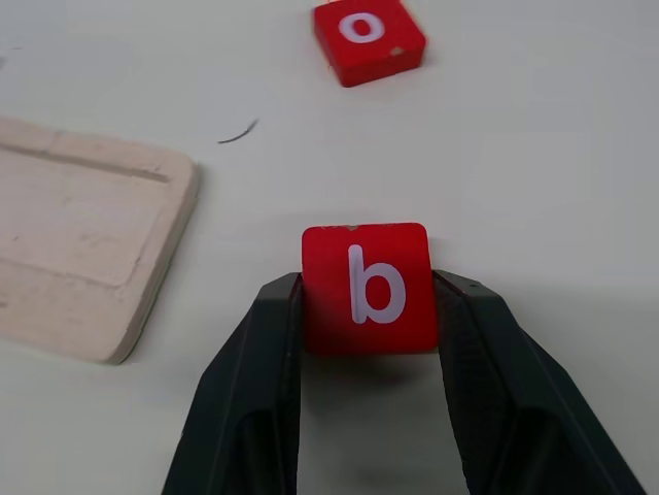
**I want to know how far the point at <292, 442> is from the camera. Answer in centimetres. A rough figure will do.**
7 cm or so.

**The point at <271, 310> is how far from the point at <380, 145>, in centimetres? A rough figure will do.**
Somewhere around 7 cm.

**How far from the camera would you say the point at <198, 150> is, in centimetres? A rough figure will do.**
13 cm.

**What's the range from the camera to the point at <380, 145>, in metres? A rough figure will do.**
0.13 m, roughly.

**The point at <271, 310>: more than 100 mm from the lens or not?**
No.

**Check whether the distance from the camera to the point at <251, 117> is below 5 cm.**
No.

